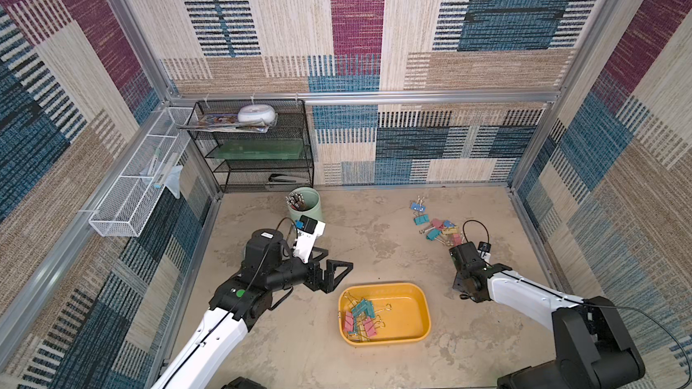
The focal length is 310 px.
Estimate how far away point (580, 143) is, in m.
0.906
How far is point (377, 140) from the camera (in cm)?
111.3
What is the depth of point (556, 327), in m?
0.472
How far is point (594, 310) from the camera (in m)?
0.491
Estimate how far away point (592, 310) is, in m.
0.492
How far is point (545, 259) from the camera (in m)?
1.077
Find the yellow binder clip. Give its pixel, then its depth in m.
(363, 336), 0.847 m
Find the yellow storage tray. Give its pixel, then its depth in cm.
(408, 320), 89.1 cm
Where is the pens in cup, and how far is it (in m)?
(295, 200), 0.954 m
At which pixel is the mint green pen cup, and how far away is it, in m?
(312, 209), 0.963 m
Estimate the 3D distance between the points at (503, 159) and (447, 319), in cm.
65.8
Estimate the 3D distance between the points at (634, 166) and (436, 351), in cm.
66.0
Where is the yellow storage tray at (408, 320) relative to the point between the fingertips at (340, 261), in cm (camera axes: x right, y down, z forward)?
18.7, 19.3, 16.7
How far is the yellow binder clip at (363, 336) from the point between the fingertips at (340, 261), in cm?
25.9
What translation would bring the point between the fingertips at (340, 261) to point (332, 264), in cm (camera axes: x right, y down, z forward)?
-1.0, -0.8, -10.1
